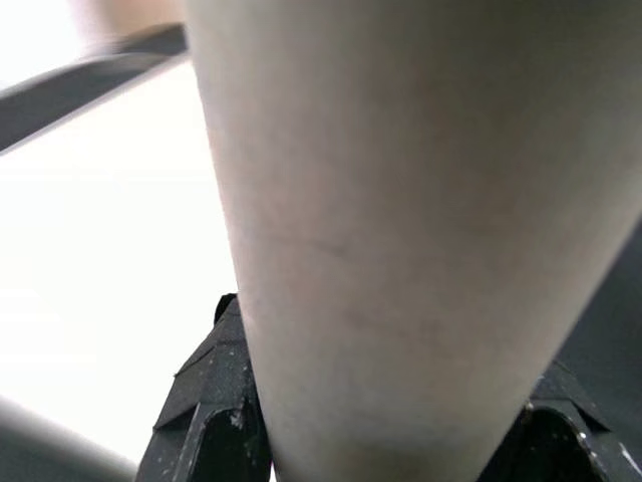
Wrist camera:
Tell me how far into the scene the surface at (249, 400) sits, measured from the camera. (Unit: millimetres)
60 millimetres

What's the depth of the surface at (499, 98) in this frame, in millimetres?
40 millimetres

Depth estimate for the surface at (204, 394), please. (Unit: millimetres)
61 millimetres

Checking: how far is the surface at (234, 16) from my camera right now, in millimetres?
43 millimetres

